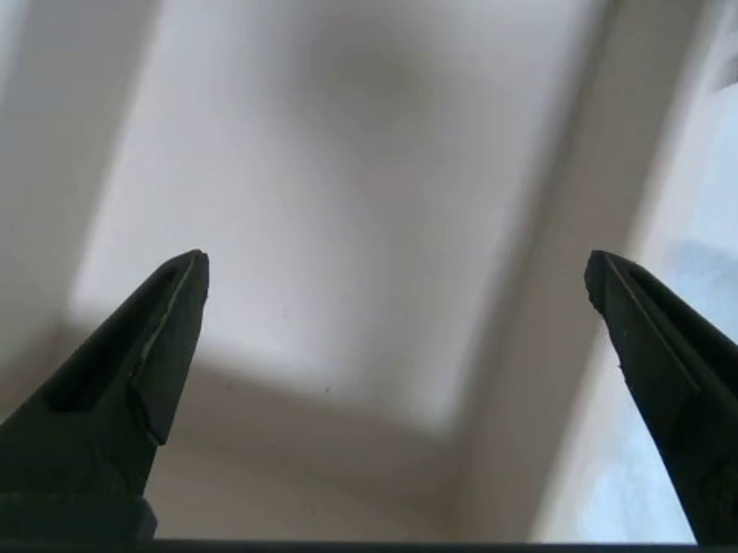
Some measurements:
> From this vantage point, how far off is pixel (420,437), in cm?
around 41.8 cm
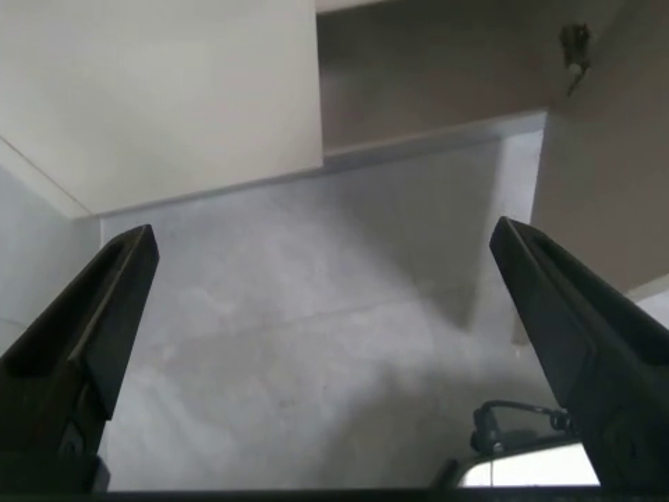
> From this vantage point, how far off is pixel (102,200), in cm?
around 65.4 cm
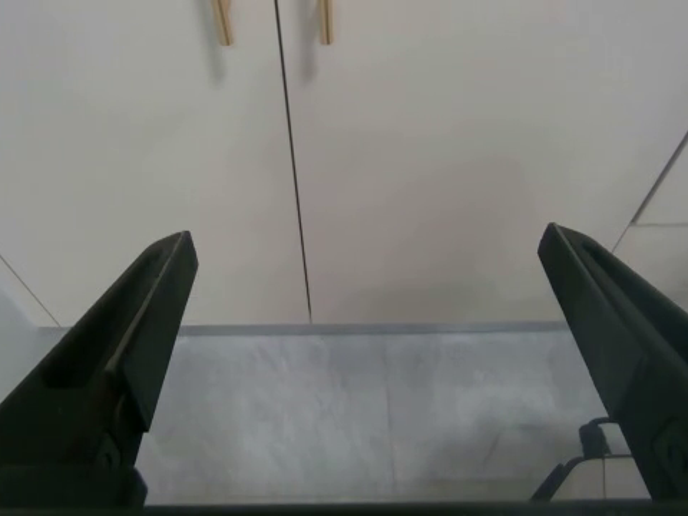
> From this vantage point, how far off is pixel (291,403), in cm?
around 71.2 cm
